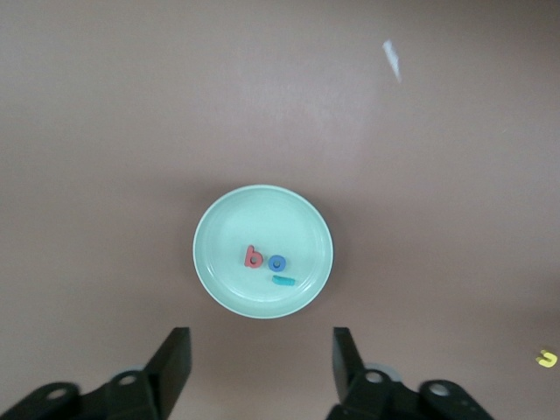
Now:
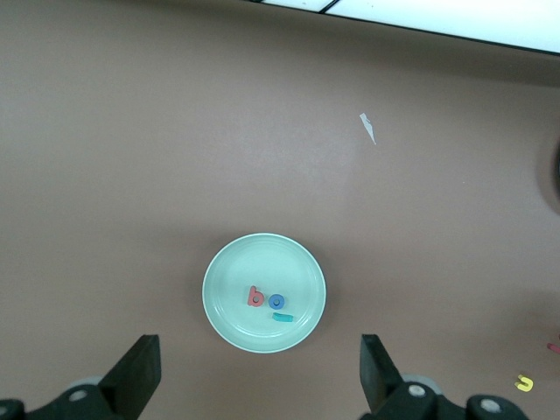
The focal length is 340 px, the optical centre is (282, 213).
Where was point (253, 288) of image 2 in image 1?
[251, 247]
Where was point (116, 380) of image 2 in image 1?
on the gripper
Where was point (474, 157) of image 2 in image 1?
[519, 100]
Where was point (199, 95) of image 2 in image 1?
[189, 16]
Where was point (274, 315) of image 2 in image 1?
[273, 278]
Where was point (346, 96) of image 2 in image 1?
[367, 20]
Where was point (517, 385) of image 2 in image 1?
[539, 360]
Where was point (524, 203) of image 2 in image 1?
out of view
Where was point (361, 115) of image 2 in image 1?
[385, 45]
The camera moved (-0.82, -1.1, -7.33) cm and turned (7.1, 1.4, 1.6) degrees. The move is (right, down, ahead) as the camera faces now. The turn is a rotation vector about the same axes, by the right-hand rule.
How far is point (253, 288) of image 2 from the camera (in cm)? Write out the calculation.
In image 1: (251, 247)
Lens distortion: small
With the camera's turn undone = (251, 247) rotated by (-7.1, -1.4, -1.6) degrees = (243, 291)
Shift in x = 243 - 253 = -10 px
Pixels from centre = 243 - 282 = -39 px
Depth = (focal length × move right - pixels from centre × move ahead) / shift = (340 × (-0.82) - (-39) × (-7.33)) / (-10) = (-278.8 - 285.87) / (-10) = -564.67 / (-10) = 56.5 cm
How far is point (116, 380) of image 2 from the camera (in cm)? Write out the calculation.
In image 1: it moves with the camera, so can't triangulate
Depth by eye ≈ 11.4 cm
